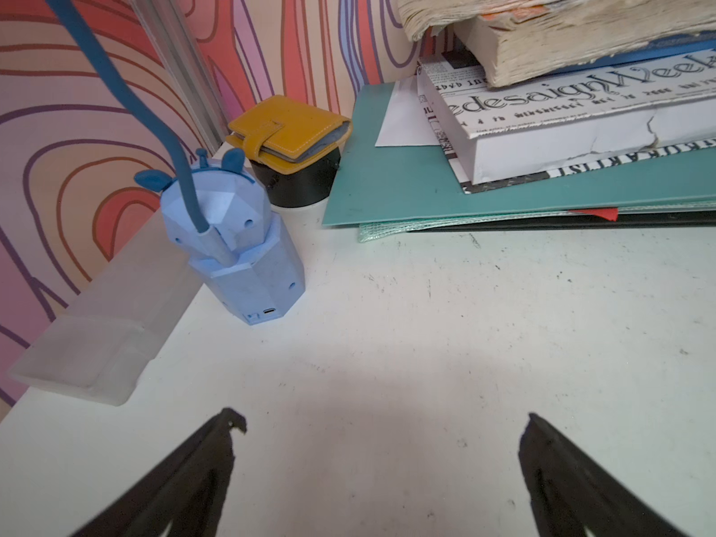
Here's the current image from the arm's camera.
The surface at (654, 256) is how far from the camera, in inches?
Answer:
It's about 7.8 in away.
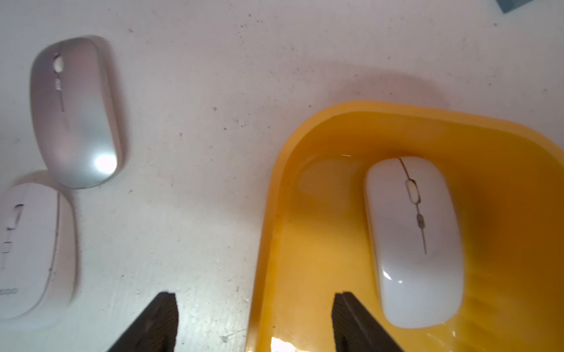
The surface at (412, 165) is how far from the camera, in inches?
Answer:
It's about 6.7 in away.
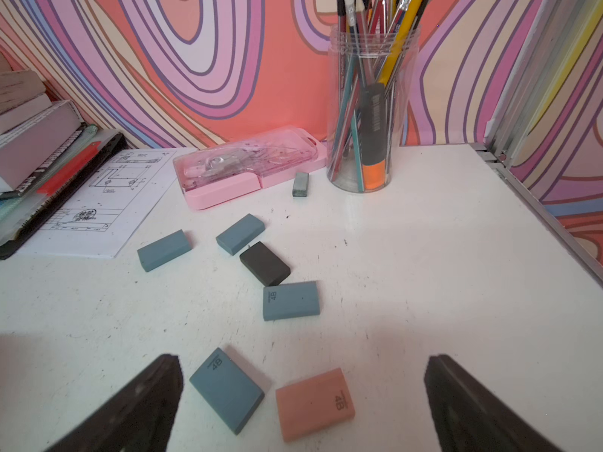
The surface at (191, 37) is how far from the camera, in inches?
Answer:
It's about 13.7 in away.
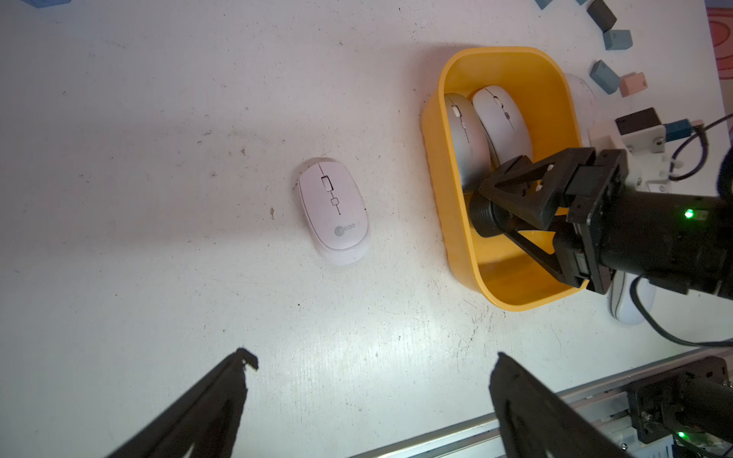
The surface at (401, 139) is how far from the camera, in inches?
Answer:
It's about 11.7 in away.
